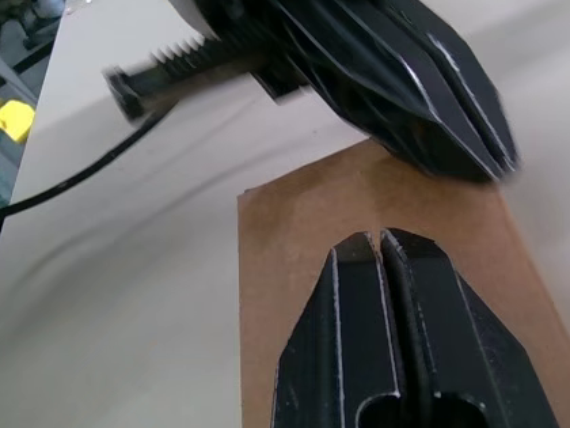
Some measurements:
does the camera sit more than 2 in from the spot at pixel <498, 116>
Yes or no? Yes
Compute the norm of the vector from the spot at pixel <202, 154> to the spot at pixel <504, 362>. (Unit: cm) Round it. Close to 25 cm.
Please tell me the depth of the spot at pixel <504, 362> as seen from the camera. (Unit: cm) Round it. Roughly 6 cm from the viewpoint.
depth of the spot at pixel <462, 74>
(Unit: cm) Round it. Approximately 10 cm.
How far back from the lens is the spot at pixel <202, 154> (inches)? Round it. Approximately 11 in.
